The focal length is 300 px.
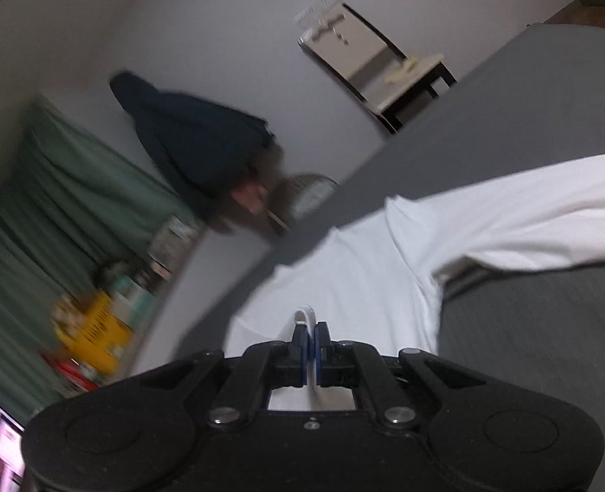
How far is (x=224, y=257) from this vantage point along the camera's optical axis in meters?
1.61

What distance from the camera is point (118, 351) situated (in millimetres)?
1161

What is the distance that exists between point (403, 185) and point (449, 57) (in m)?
1.58

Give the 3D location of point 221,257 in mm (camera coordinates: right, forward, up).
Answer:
(-437, 1590, -59)

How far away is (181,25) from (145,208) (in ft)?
3.79

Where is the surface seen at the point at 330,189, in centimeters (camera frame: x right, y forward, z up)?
(14.7, 160.9, 30.8)

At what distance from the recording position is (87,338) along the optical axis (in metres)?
1.07

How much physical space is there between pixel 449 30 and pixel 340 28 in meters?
0.67

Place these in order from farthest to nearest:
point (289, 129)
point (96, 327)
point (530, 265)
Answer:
1. point (289, 129)
2. point (96, 327)
3. point (530, 265)

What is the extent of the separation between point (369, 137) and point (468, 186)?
5.178 ft

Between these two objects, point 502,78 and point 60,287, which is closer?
point 502,78

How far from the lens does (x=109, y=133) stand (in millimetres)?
1400

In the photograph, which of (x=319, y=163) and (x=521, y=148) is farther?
(x=319, y=163)

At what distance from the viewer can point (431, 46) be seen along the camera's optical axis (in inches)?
54.13

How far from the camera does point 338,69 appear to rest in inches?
58.43

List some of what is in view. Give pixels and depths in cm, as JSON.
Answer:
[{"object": "shirt", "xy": [347, 270], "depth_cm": 41.4}]

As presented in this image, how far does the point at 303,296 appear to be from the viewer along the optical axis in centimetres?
46.7

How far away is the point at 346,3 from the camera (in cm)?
130.6
